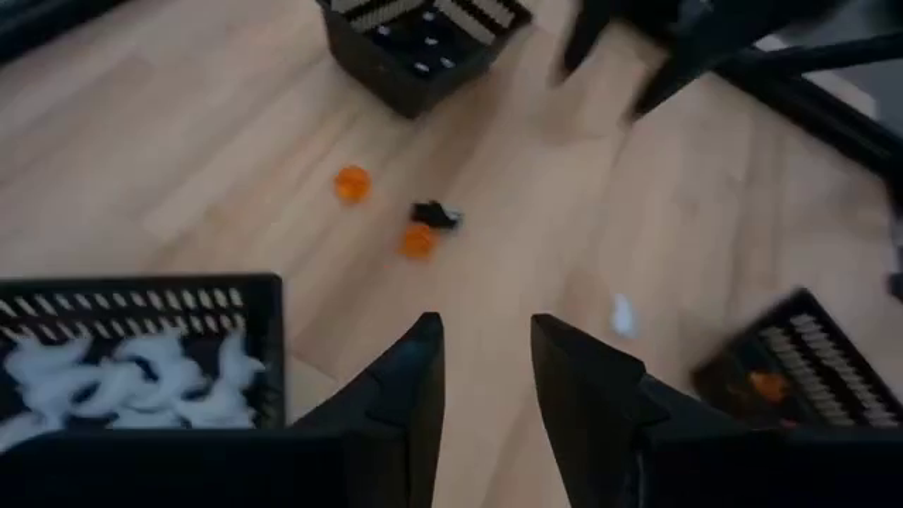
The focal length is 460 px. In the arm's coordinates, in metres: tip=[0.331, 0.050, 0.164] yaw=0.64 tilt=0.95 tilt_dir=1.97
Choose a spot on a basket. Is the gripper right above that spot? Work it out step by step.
Basket: at (117, 309)
Spot straight below the gripper: (378, 453)
Gap right in the picture ≈ -0.132 m
Gap up in the picture ≈ 0.049 m
Picture right, in the arm's axes = (cos(yaw), sin(yaw)) = (cos(0.64), sin(0.64)) = (0.802, 0.597)
Picture up, in the arm's axes = (-sin(yaw), cos(yaw)) = (-0.597, 0.802)
Move = gap right × picture right + gap up × picture up = -0.132 × (0.802, 0.597) + 0.049 × (-0.597, 0.802) = (-0.135, -0.040) m
Target = tip + move = (0.331, 0.050) + (-0.135, -0.040) = (0.196, 0.010) m
Length of the move = √((-0.135)² + (-0.040)²) = 0.141 m
Lined up (within 0.02 m)? 0.141 ≥ 0.02, so no
